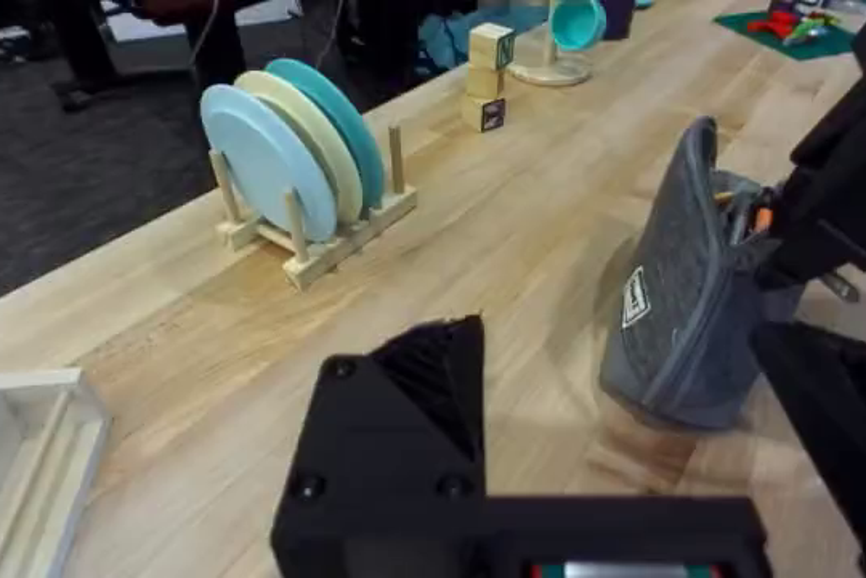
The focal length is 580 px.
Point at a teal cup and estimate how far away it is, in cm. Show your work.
Position in the image: (566, 26)
Endpoints: (550, 25), (605, 25)
Span in pixels = 605 - 550 = 55 px
True span ≈ 6.1 cm
Distance = focal length * true span / span in pixels = 580 * 6.1 / 55 = 64.3 cm
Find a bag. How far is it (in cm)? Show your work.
Position in the image: (677, 366)
Endpoints: (637, 252), (793, 311)
Span in pixels = sqrt((793 - 637)^2 + (311 - 252)^2) = 167 px
True span ≈ 9.0 cm
Distance = focal length * true span / span in pixels = 580 * 9.0 / 167 = 31.3 cm
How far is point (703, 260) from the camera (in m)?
0.30
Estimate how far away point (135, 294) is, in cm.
38.3
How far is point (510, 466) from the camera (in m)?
0.30
